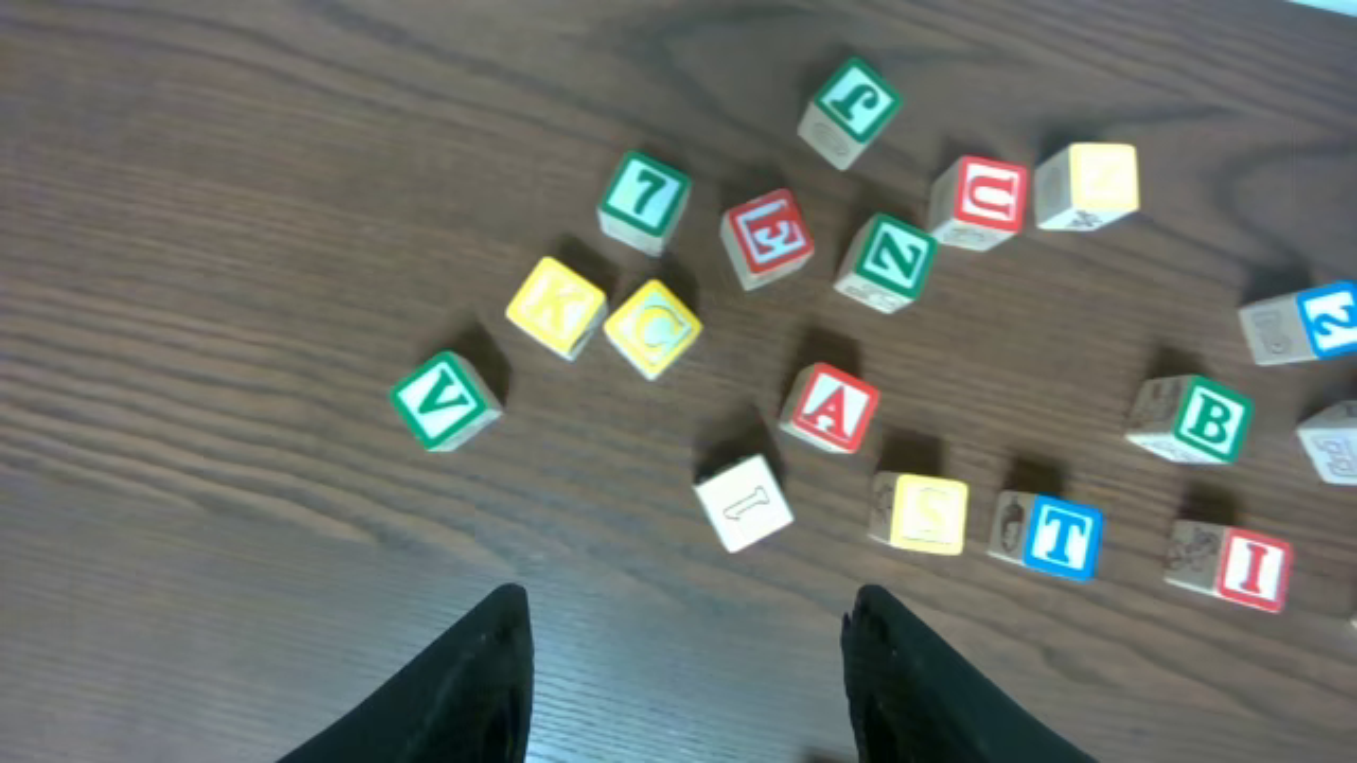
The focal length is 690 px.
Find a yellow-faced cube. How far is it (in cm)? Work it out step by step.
Position in the image: (651, 329)
Edges: (624, 357), (679, 301)
Size in the image = sqrt((679 - 624)^2 + (357 - 301)^2) = 78 px
Real size ≈ 3.2 cm
Distance = focal length * real size / size in the image = 690 * 3.2 / 78 = 28.3 cm
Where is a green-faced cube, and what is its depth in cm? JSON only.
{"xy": [1190, 420], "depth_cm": 29.2}
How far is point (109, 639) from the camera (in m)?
0.28
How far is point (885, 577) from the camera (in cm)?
30.8
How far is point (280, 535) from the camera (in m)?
0.29
